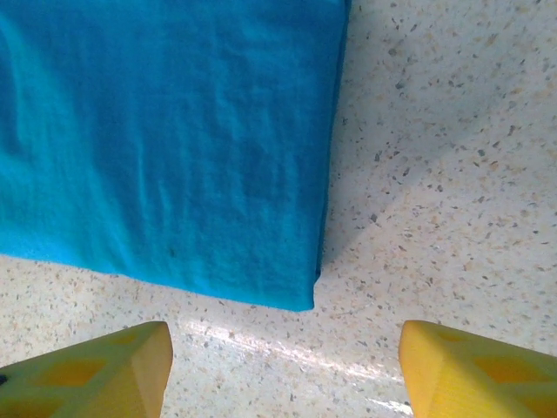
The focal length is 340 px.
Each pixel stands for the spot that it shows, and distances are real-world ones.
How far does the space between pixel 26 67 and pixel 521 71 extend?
26.5cm

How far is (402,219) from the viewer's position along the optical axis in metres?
0.173

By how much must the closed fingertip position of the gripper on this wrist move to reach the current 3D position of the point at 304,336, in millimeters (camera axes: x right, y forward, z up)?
(12, 100, -36)

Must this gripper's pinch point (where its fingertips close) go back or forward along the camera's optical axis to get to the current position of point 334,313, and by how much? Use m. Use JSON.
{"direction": "forward", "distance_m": 0.093}

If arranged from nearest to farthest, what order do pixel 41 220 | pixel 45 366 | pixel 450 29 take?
pixel 45 366 → pixel 450 29 → pixel 41 220

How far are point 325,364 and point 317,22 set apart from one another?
17.9cm

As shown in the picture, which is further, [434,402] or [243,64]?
[243,64]

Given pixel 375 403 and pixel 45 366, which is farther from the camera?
pixel 375 403

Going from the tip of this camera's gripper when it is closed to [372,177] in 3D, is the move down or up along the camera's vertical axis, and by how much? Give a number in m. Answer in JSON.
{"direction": "up", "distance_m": 0.053}

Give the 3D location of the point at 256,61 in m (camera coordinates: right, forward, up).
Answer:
(-0.012, 0.168, 0.075)

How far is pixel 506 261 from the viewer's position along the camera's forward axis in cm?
15.9

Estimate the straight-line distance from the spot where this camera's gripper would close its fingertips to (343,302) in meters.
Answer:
0.098

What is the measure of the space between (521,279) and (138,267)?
19.2 cm

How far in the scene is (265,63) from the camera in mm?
167

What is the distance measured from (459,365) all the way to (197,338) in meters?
0.180

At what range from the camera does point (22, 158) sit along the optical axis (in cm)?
20.8

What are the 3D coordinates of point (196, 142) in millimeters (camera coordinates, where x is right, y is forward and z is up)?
(-43, 177, 36)

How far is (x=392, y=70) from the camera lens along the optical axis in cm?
16.9

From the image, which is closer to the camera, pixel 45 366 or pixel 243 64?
pixel 45 366

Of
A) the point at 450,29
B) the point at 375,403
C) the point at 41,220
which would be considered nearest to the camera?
the point at 450,29

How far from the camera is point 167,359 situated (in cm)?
9.1

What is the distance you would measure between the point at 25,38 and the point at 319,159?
7.43 inches

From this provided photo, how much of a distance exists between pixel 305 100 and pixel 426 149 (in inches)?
2.51

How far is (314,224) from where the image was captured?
16.1 centimetres

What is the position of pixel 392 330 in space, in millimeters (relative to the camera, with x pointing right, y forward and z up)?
(59, 178, -62)

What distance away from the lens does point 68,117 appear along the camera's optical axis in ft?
0.637

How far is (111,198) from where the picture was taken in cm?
18.8
